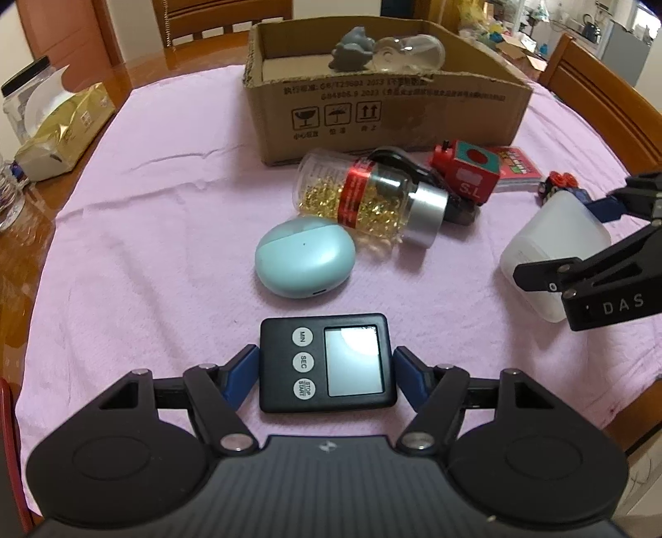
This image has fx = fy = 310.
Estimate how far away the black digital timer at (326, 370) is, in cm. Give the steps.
Physical span ~ 4.8 cm
Endpoints: (324, 316), (328, 411)
Apparent span = sqrt((328 - 324)**2 + (411 - 316)**2) = 95 px
Depth = focal length * physical span / apparent span = 310 * 4.8 / 95 = 15.7 cm
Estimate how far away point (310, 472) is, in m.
0.051
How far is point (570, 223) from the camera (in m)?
0.159
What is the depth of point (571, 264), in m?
0.120
